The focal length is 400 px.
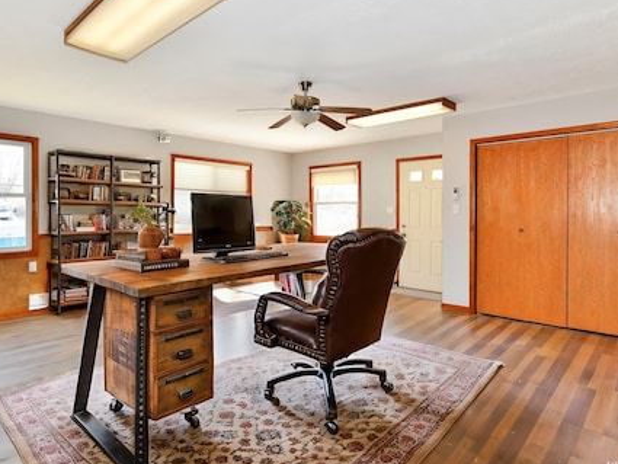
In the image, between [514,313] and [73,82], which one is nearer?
[73,82]

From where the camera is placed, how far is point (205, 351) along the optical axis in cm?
204

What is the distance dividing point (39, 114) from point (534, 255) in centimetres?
577

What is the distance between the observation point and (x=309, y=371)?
269 cm

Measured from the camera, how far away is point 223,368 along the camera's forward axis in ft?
10.1

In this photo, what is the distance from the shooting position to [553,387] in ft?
9.16

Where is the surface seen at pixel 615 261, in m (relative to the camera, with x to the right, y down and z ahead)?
(2.89, 0.27, 3.83)

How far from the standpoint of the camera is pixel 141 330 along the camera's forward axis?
1758 mm

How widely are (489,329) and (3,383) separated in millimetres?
4192

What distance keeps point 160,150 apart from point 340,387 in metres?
4.39

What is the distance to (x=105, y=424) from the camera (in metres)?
2.24

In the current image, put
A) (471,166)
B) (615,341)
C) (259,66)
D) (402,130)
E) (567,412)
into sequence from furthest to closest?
(402,130)
(471,166)
(615,341)
(259,66)
(567,412)

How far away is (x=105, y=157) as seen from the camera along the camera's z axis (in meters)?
4.96

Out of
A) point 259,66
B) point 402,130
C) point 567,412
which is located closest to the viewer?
point 567,412

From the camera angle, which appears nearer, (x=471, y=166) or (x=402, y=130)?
(x=471, y=166)

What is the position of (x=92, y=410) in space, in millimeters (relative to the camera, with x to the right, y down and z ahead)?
(-1289, 1059, 2384)

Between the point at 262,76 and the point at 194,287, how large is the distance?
2.20m

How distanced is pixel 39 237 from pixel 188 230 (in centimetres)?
200

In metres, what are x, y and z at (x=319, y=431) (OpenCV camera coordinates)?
(0.05, 1.09, 2.22)

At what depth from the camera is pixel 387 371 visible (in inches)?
120

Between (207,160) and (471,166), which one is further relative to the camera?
(207,160)

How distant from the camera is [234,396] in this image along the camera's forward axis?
262cm

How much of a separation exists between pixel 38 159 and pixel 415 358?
4.60 meters
